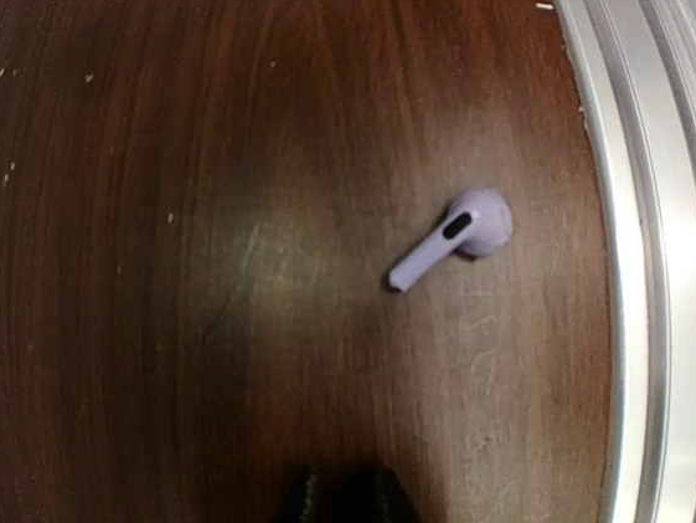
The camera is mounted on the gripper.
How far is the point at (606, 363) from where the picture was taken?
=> 98 mm.
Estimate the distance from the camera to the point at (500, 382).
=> 97 mm.
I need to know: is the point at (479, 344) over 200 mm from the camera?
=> No.
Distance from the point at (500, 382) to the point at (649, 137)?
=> 91 mm.
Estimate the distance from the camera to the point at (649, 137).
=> 106 mm.
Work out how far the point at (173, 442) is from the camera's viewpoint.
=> 95 mm.
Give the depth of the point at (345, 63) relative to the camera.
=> 109 mm.
